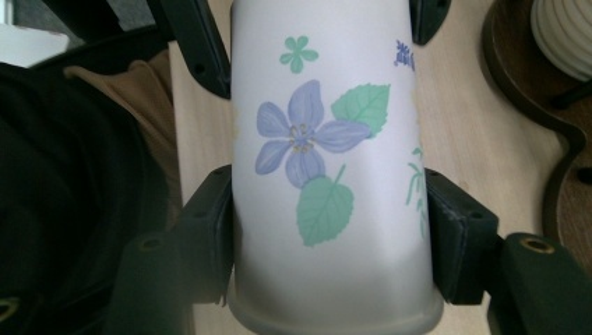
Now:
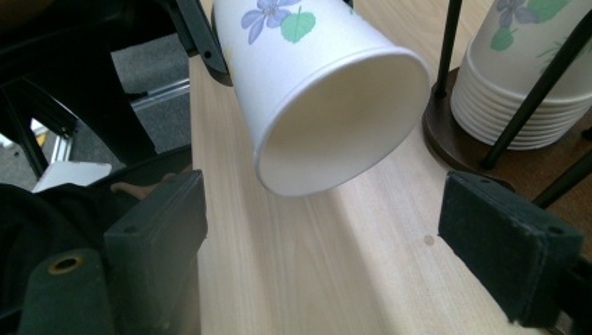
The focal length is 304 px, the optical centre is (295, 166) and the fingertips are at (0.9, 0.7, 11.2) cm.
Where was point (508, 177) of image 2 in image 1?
[582, 123]
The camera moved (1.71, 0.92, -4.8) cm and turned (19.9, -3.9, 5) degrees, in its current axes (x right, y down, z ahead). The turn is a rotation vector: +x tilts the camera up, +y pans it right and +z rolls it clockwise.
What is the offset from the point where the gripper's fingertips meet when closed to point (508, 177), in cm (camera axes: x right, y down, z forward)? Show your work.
In image 1: (582, 123)
Lens distortion: small
Without the rotation = (582, 123) rotated by (-19.9, 3.9, -5) degrees = (622, 203)
Disparity in x = 622 - 508 = 114 px
Pixels from centre = 622 - 295 = 327 px
Depth = (focal length * move right - pixels from centre * move ahead) / disparity = (304 * 1.71 - 327 * (-4.8)) / 114 = (519.84 - (-1569.6)) / 114 = 2089.44 / 114 = 18.3 cm
Right of the camera ≈ 13.0 cm
Down from the camera ≈ 0.7 cm
Offset = (right, down, depth) - fingertips = (13.0, 0.7, 18.3) - (0.9, 0.7, 11.2) = (12.1, 0.0, 7.1) cm
Is that point where the fingertips would close? no
